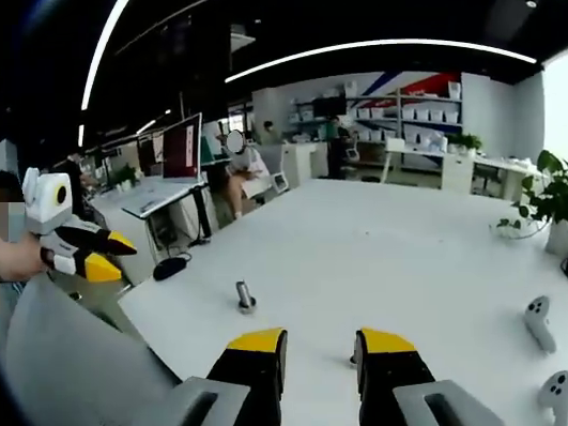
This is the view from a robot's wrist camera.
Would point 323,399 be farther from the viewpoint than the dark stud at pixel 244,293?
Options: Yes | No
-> No
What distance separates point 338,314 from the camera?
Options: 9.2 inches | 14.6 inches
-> 14.6 inches
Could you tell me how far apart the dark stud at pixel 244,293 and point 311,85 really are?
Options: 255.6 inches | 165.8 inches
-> 255.6 inches
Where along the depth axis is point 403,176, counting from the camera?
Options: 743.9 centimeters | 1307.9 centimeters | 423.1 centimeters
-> 423.1 centimeters
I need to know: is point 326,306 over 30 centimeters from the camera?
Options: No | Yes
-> Yes
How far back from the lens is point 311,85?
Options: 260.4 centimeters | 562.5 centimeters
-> 562.5 centimeters
